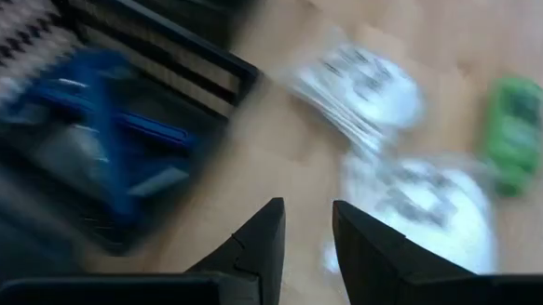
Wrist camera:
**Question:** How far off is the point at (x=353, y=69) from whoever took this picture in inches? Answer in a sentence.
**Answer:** The distance from the camera to the point at (x=353, y=69) is 8.3 inches.

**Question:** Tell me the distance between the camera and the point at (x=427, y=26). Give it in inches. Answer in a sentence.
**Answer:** Relative to the camera, the point at (x=427, y=26) sits at a depth of 11.0 inches.

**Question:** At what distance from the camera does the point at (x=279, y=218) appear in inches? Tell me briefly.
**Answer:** The point at (x=279, y=218) is at a depth of 3.5 inches.

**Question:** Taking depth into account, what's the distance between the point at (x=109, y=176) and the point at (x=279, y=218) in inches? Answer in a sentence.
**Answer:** The distance separating the point at (x=109, y=176) and the point at (x=279, y=218) is roughly 4.1 inches.

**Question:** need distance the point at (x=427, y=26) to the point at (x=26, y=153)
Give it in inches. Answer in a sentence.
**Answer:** The straight-line distance between the point at (x=427, y=26) and the point at (x=26, y=153) is 12.9 inches.

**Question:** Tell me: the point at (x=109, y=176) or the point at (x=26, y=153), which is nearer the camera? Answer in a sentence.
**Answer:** Of the point at (x=109, y=176) and the point at (x=26, y=153), the lower depth value goes to the point at (x=109, y=176).

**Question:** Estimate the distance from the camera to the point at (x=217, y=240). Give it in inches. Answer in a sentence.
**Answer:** From the viewpoint of this photo, the point at (x=217, y=240) is 6.8 inches away.

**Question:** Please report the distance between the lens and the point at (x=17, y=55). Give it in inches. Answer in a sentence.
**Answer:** In camera coordinates, the point at (x=17, y=55) has a depth of 7.3 inches.

